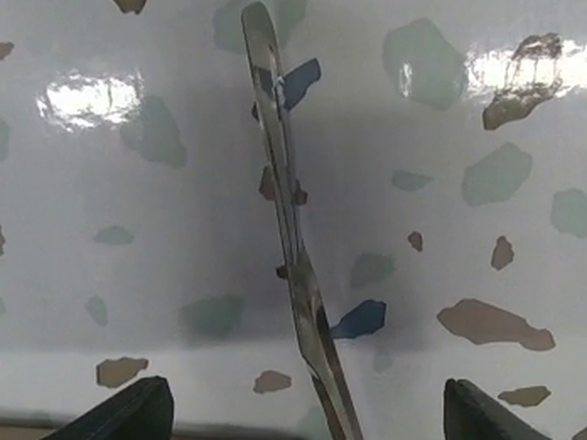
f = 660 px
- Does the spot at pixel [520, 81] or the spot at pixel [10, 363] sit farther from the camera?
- the spot at pixel [10, 363]
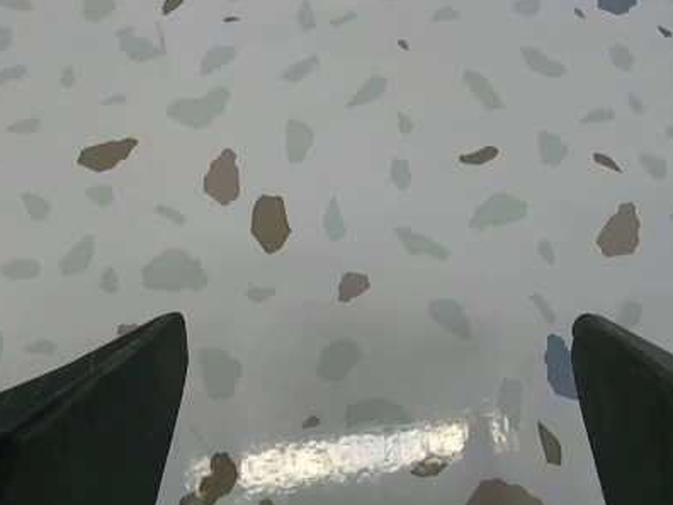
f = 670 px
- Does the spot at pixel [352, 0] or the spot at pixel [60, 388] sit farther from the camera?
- the spot at pixel [352, 0]
